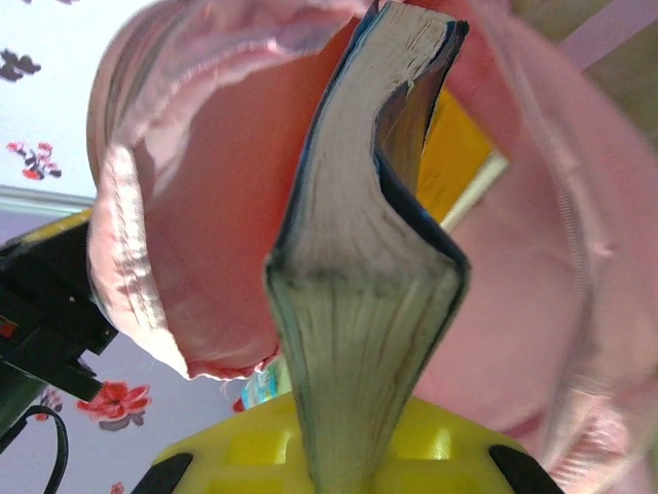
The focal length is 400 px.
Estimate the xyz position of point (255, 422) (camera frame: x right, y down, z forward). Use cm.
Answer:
(-1.4, 3.2, 7.3)

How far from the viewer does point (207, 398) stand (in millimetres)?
790

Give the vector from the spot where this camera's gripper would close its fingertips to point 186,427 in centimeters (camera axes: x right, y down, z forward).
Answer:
(-27.7, 30.3, 65.9)

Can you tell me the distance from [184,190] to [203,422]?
0.710 metres

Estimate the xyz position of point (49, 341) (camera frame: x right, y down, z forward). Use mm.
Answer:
(-127, 42, 178)

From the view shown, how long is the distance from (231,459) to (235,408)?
81.9 cm

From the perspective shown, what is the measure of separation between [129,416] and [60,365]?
63.5 cm

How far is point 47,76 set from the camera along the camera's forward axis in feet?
1.807

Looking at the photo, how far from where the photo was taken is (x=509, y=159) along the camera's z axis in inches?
9.42

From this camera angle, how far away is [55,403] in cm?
67.6

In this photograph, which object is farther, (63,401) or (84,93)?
(63,401)

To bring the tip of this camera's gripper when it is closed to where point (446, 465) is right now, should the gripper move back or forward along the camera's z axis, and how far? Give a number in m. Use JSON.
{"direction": "back", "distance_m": 0.034}

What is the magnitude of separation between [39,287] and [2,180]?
0.731 m

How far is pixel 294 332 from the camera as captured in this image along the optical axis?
0.170 ft

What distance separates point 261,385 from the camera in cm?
64.2

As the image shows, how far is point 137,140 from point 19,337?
0.331 feet

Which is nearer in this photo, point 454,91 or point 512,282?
point 512,282

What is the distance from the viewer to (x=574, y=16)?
0.262 m

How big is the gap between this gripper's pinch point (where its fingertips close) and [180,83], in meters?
0.122

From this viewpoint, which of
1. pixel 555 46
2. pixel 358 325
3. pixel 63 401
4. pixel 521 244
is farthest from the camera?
pixel 63 401

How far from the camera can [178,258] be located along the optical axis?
0.200 meters

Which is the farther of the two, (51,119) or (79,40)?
(51,119)

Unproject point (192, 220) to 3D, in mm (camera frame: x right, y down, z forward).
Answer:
(-69, -13, 198)

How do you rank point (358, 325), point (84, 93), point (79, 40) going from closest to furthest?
point (358, 325) → point (79, 40) → point (84, 93)

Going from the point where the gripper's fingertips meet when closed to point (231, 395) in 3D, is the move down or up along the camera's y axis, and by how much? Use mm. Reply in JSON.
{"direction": "down", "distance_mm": 265}

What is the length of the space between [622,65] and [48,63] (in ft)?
2.114

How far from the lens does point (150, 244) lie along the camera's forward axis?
17.9 centimetres
